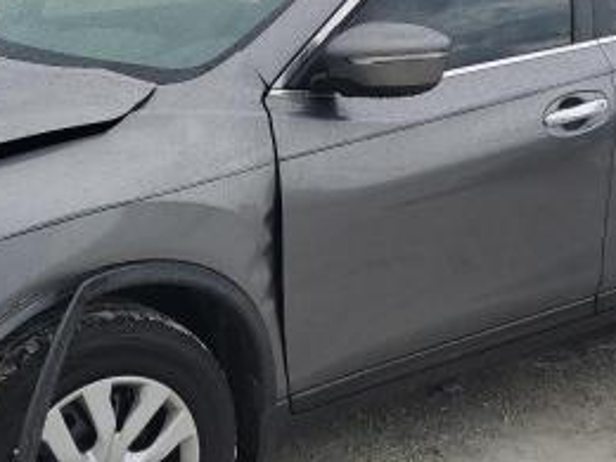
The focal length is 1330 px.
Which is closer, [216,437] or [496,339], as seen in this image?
[216,437]

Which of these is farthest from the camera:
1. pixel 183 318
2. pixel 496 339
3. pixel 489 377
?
pixel 489 377

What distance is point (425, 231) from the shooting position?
3411 millimetres

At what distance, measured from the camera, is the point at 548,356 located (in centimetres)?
478

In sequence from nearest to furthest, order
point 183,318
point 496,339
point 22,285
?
point 22,285
point 183,318
point 496,339

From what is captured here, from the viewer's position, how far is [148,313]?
292 centimetres

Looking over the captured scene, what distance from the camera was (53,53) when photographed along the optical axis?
3435 mm

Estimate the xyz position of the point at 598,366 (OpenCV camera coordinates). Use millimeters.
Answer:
(1018, 475, 4722)

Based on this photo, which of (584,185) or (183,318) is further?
(584,185)

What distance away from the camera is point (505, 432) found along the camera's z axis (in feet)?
13.5

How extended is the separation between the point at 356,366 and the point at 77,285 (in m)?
0.91

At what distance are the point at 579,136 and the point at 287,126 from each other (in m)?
1.00

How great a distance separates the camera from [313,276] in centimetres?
321

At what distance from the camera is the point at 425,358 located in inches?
141

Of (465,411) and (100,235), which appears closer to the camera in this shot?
(100,235)

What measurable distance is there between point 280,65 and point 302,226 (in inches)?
15.3

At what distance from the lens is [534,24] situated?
12.2ft

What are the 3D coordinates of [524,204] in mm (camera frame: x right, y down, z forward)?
(587, -71, 3638)

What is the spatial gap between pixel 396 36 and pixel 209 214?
2.01 feet

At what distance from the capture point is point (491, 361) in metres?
3.79

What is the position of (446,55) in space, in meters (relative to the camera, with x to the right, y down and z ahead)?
(0.33, -0.42, 3.22)

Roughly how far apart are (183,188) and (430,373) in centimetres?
103

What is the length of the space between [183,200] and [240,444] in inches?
27.7
